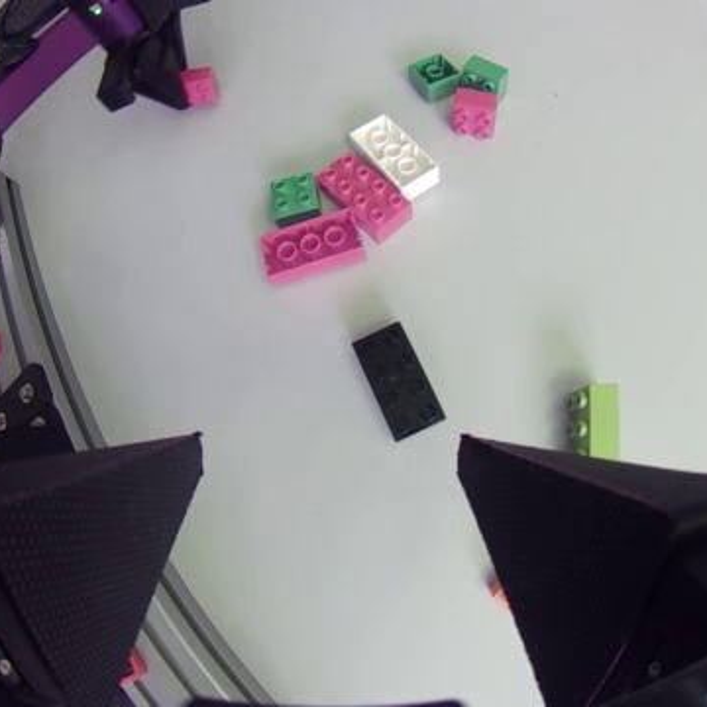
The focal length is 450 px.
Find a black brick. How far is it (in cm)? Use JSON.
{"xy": [399, 380], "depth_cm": 25.0}
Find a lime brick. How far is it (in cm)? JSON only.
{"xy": [596, 417], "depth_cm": 21.0}
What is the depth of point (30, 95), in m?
0.47
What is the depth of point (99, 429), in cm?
29.9
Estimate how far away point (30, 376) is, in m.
0.27
